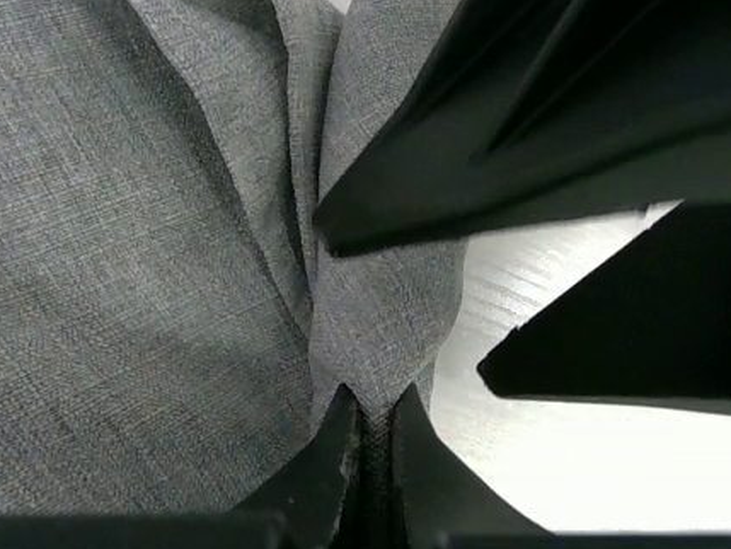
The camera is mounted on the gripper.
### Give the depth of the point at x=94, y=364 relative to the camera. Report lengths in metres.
0.135 metres

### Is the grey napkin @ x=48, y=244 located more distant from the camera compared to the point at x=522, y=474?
No

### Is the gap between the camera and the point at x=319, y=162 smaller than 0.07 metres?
No

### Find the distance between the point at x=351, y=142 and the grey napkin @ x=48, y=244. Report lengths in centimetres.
6.8 centimetres

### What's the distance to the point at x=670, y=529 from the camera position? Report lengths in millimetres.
220 millimetres

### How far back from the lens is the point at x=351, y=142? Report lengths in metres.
0.156 metres

